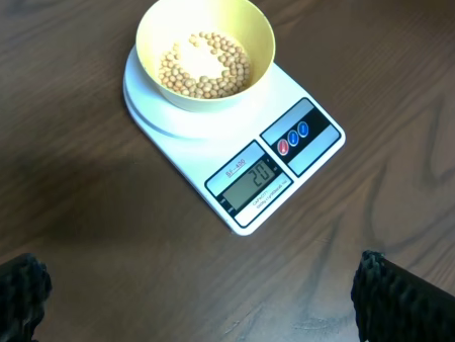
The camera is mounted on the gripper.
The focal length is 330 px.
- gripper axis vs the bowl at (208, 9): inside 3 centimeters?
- no
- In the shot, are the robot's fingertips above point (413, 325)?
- yes
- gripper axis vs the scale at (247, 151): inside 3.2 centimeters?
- no
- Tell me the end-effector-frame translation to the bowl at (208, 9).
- right 4 millimeters, up 63 millimeters, forward 270 millimeters
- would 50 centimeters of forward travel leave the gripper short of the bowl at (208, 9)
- no
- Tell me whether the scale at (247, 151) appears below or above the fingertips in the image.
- above
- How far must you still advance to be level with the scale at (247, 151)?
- 214 millimeters
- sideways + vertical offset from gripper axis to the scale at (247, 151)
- right 41 millimeters, down 58 millimeters
